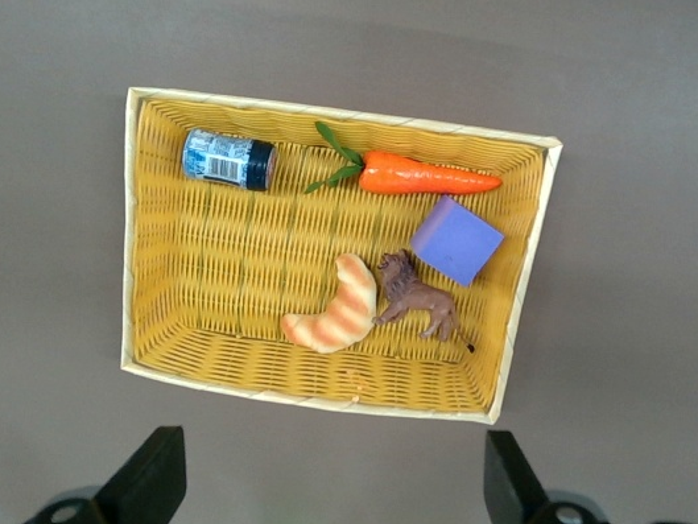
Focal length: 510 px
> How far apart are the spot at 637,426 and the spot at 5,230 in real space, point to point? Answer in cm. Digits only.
73.9
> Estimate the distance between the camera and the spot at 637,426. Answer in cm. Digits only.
57.8
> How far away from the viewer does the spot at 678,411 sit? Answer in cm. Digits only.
57.1
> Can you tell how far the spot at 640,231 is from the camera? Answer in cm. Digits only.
52.4
